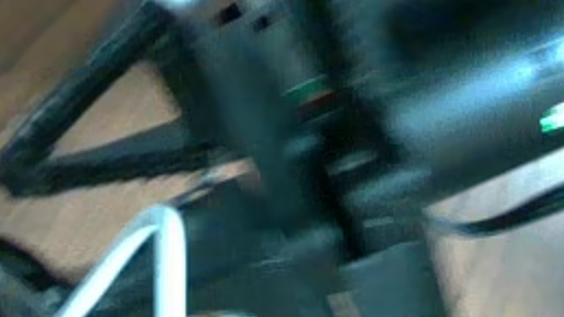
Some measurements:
* **the spot at 440,294 depth (from camera):** 15.4 centimeters
* **the spot at 248,210 camera distance:** 13.5 centimeters
* **distance from camera to the spot at 274,189:** 13.7 centimeters
* **lens-to-spot at 210,200 distance:** 13.8 centimeters
